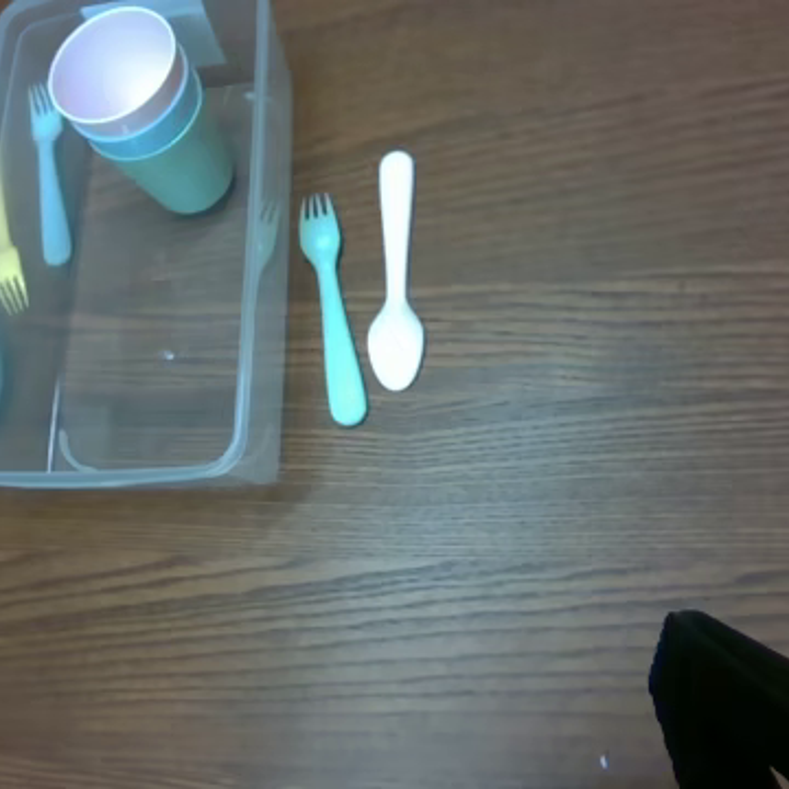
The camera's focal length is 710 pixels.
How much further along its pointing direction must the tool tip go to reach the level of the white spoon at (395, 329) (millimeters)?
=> 332 millimeters
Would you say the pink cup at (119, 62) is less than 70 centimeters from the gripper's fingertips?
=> yes
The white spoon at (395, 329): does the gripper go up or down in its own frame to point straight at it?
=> down
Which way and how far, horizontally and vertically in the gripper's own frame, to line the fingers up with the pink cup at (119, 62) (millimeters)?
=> 106 millimeters left / 75 millimeters up
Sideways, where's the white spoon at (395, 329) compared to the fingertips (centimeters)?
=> 5.2 centimeters right
